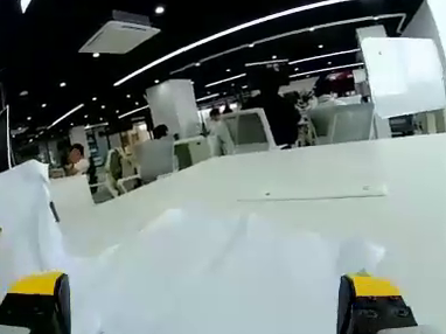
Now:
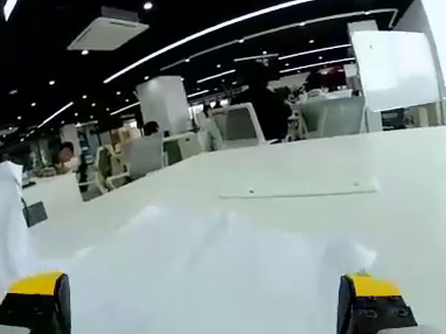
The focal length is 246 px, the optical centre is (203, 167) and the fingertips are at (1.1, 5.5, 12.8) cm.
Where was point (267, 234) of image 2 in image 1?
[286, 233]
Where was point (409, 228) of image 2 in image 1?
[415, 229]
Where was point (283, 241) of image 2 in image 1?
[301, 240]
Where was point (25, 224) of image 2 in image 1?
[54, 222]
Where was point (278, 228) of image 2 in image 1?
[295, 228]
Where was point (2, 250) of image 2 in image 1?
[33, 247]
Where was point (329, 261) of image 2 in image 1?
[342, 260]
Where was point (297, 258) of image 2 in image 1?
[314, 256]
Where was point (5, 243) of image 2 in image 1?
[35, 240]
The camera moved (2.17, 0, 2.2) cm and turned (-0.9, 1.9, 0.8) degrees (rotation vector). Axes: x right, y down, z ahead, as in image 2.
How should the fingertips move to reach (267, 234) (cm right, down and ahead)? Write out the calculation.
In image 1: (286, 233)
Lens distortion: too large to triangulate
Depth ≈ 29.6 cm
Right of the camera ≈ 8.1 cm
Down from the camera ≈ 8.4 cm
Offset = (right, down, depth) − fingertips = (8.1, 8.4, 29.6) − (1.1, 5.5, 12.8) = (7.0, 2.9, 16.8) cm
Between the fingers? no
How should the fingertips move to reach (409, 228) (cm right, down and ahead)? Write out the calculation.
In image 1: (415, 229)
Lens distortion: too large to triangulate
Depth ≈ 19.8 cm
Right of the camera ≈ 23.1 cm
Down from the camera ≈ 6.8 cm
Offset = (right, down, depth) − fingertips = (23.1, 6.8, 19.8) − (1.1, 5.5, 12.8) = (22.0, 1.3, 7.0) cm
Between the fingers? no
